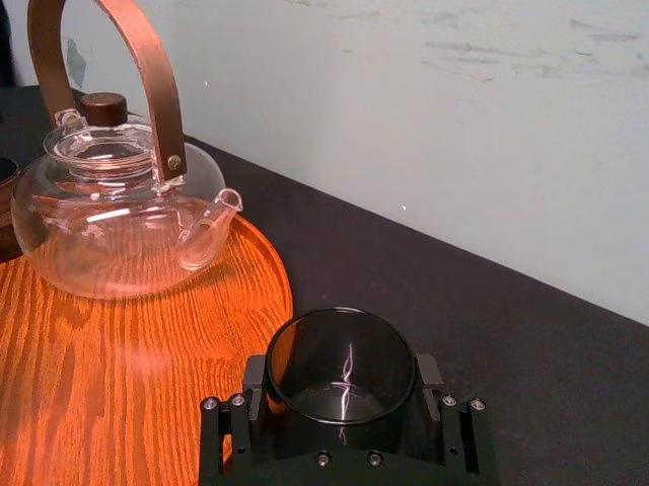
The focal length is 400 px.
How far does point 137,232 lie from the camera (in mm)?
247

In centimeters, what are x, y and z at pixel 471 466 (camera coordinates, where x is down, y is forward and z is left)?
(7.6, 13.9, -5.1)

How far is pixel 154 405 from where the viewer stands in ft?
0.695

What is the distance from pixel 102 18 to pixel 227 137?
0.953ft

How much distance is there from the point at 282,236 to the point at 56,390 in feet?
0.662

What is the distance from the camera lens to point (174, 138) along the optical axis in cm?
23.5

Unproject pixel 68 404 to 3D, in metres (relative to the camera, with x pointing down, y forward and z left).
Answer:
(0.082, 0.209, 0.137)

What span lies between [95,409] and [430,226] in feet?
0.985

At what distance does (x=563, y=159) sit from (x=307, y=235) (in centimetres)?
21.2

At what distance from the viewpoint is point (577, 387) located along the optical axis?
0.798 feet

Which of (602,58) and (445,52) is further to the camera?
(445,52)

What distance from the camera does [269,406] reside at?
0.169 m

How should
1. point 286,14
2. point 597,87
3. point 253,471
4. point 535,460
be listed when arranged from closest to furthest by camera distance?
point 253,471 < point 535,460 < point 597,87 < point 286,14

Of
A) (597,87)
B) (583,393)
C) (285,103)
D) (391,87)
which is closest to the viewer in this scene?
(583,393)

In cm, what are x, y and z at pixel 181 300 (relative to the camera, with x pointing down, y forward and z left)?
(3.6, 28.0, 10.2)

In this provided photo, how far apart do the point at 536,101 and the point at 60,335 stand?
0.359 metres

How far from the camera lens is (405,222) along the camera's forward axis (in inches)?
15.66

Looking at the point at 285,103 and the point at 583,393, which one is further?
the point at 285,103

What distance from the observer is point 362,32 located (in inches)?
13.63

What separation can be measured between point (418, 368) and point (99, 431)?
160 mm

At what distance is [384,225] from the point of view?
0.390 meters

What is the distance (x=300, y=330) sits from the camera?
19.7 cm

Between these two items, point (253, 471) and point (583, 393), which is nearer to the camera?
point (253, 471)
